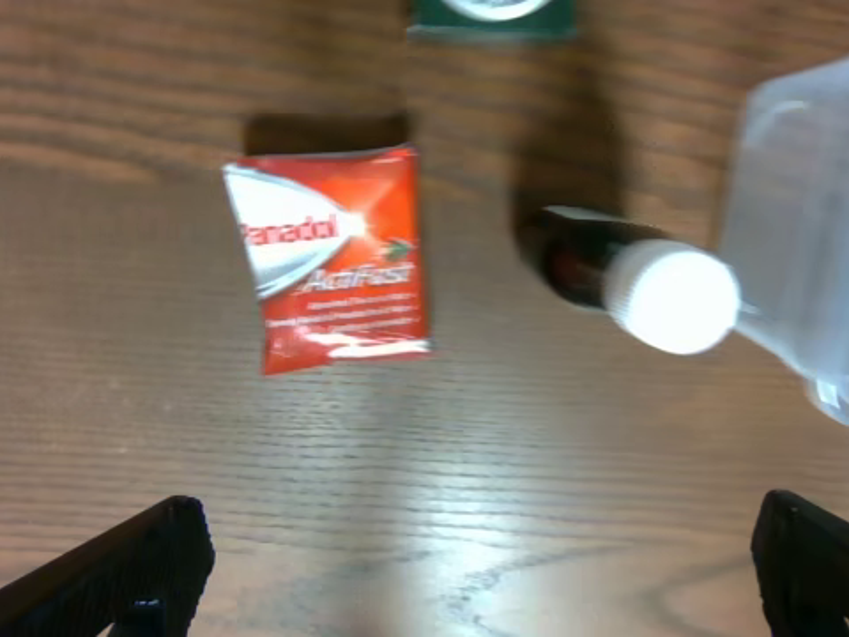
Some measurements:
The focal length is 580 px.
Operator: Could you tell me whether the white cap at column 673, row 301 would fit into a gap 0.8 inches wide? Reply YES or NO.
Robot: NO
Operator: Estimate depth: the bottle at column 611, row 264. Report lengths in inches. No need to be exact. Leave out the unit.
Robot: 7
